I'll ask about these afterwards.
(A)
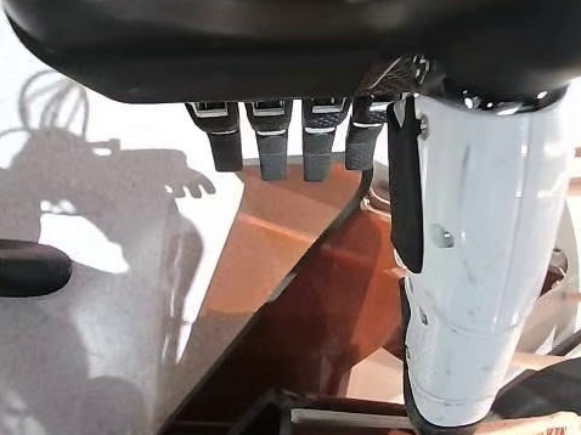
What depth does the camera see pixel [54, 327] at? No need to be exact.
428 millimetres.
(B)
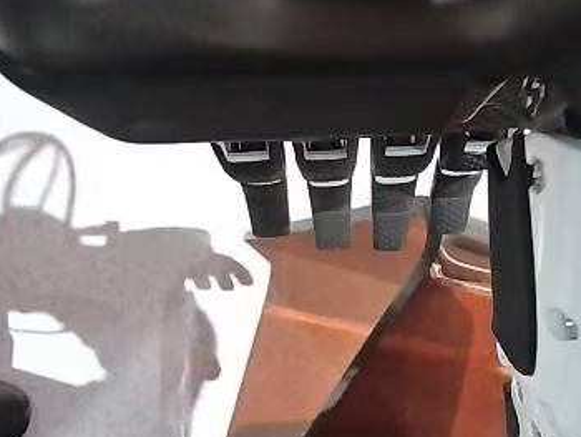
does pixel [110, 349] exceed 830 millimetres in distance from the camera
No.
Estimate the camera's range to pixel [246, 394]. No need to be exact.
473 millimetres.
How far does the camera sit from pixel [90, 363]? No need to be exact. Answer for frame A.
444 millimetres.
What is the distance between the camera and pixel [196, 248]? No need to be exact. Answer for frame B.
488 millimetres.
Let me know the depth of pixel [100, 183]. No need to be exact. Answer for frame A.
446 millimetres.
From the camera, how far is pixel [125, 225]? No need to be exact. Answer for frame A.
458 millimetres.
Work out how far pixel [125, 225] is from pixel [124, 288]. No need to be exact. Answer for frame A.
73 millimetres.
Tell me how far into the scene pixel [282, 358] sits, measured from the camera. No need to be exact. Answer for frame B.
489 millimetres.
